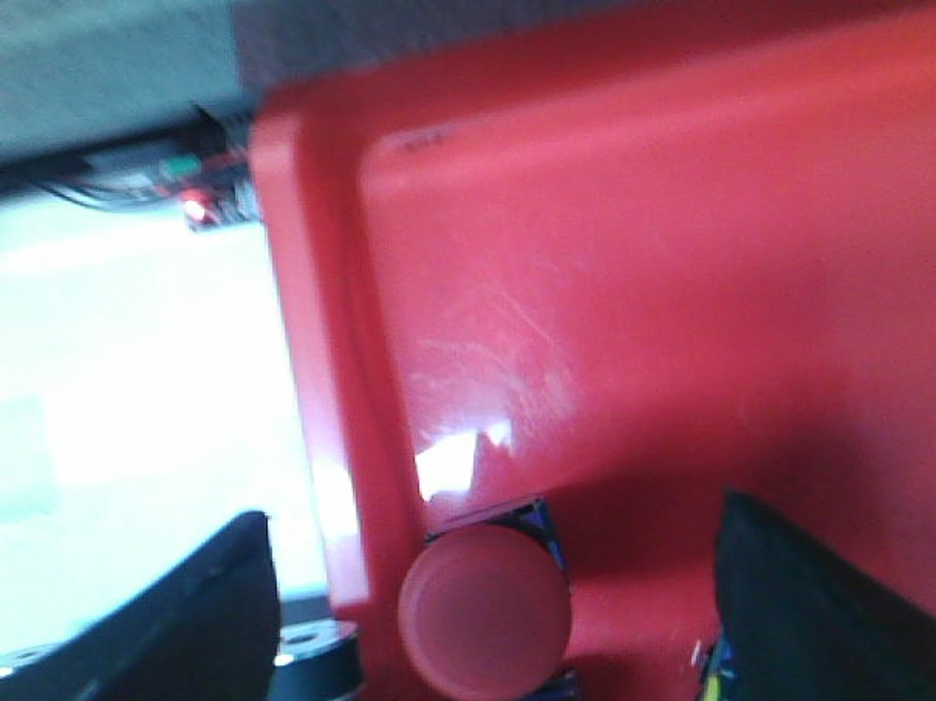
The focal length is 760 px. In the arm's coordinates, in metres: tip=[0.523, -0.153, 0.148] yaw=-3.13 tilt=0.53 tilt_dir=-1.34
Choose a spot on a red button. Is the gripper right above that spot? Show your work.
Red button: pixel (486, 599)
Where the gripper would land: (533, 532)
Offset right in the image ≈ -0.010 m
Offset up in the image ≈ -0.014 m
Image right, in the arm's axes = (cos(yaw), sin(yaw)) = (cos(-3.13), sin(-3.13)) = (-1.000, -0.012)
Image up, in the arm's axes = (-sin(yaw), cos(yaw)) = (0.012, -1.000)
Move = offset right × image right + offset up × image up = -0.010 × (-1.000, -0.012) + (-0.014) × (0.012, -1.000) = (0.010, 0.014) m
New position = tip + move = (0.523, -0.153) + (0.010, 0.014) = (0.533, -0.139) m
Length of the move = √(0.010² + 0.014²) = 0.017 m
Lined up (within 0.02 m)? 0.017 < 0.02, so yes
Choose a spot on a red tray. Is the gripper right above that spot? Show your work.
Red tray: pixel (627, 263)
Where the gripper would land: (533, 532)
Offset right in the image ≈ 0.028 m
Offset up in the image ≈ 0.079 m
Image right, in the arm's axes = (cos(yaw), sin(yaw)) = (cos(-3.13), sin(-3.13)) = (-1.000, -0.012)
Image up, in the arm's axes = (-sin(yaw), cos(yaw)) = (0.012, -1.000)
Move = offset right × image right + offset up × image up = 0.028 × (-1.000, -0.012) + 0.079 × (0.012, -1.000) = (-0.027, -0.079) m
New position = tip + move = (0.523, -0.153) + (-0.027, -0.079) = (0.496, -0.232) m
Length of the move = √((-0.027)² + (-0.079)²) = 0.083 m
Lined up (within 0.02 m)? 0.083 ≥ 0.02, so no
